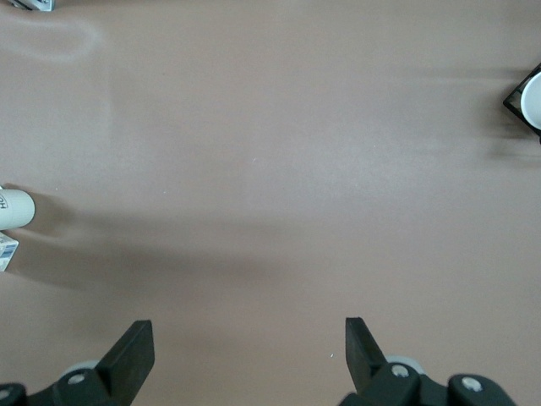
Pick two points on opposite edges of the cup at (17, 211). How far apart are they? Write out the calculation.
Real size ~ 7.1 cm
Endpoints: (17, 190), (17, 227)
Size in pixels = 227 - 190 = 37 px
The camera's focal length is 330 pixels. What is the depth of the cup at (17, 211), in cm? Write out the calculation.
Depth = focal length * real size / size in pixels = 330 * 7.1 / 37 = 63.3 cm
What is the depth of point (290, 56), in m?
0.595
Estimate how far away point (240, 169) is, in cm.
61.6
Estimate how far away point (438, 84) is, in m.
0.572
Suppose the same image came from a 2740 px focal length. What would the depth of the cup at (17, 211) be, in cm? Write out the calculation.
Depth = focal length * real size / size in pixels = 2740 * 7.1 / 37 = 525.8 cm
